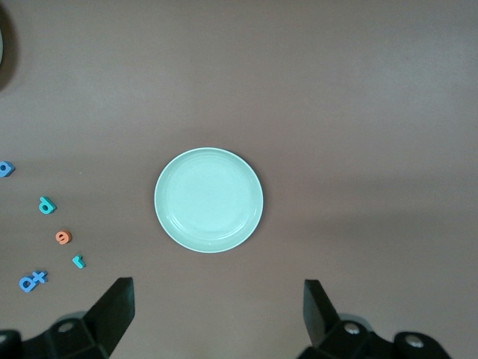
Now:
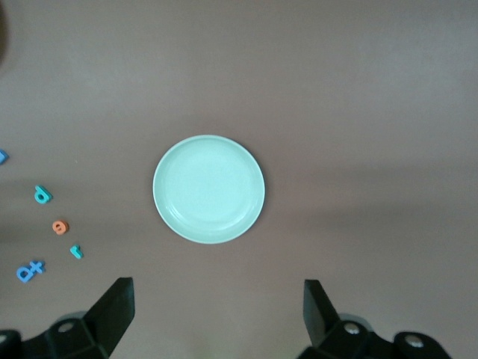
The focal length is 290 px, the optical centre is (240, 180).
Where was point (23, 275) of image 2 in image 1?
[26, 285]
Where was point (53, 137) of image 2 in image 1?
[58, 149]
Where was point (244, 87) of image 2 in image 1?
[243, 101]
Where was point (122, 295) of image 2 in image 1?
on the gripper
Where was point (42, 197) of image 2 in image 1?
[46, 208]
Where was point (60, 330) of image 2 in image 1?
on the gripper
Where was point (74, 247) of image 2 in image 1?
[76, 257]
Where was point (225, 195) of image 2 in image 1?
[225, 205]
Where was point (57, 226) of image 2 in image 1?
[61, 236]
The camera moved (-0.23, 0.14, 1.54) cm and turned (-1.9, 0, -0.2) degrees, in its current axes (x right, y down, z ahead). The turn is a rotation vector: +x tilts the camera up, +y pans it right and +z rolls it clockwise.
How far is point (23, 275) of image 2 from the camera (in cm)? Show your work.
In image 1: (26, 285)
Lens distortion: small
With the camera's turn undone = (26, 285) rotated by (1.9, 0, 0.2) degrees = (28, 274)
Shift in x = 28 - 23 = 5 px, too small to triangulate
Depth ~ 58.5 cm
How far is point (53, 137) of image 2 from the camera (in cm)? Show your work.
In image 1: (58, 149)
Lens distortion: small
With the camera's turn undone = (58, 149) rotated by (1.9, 0, 0.2) degrees = (57, 139)
Shift in x = 57 - 53 = 4 px, too small to triangulate
Depth ~ 52.3 cm
